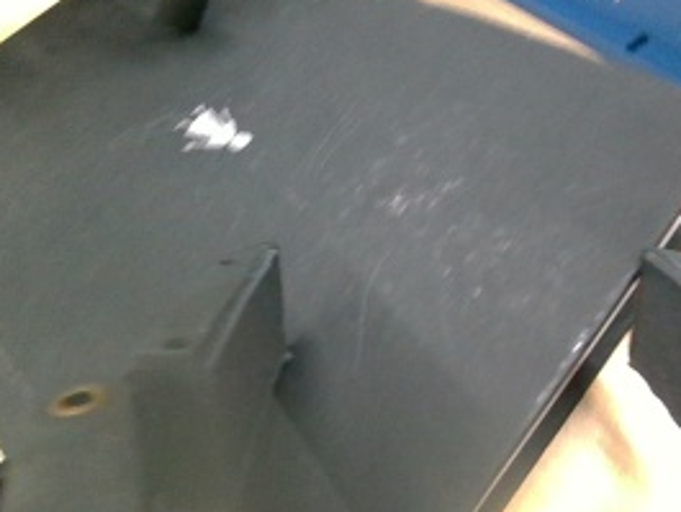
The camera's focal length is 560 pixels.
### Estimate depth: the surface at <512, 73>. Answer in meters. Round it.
Around 0.12 meters.

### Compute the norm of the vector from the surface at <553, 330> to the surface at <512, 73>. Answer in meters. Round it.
It's about 0.06 meters.

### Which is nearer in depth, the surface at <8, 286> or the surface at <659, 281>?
Should be the surface at <659, 281>.

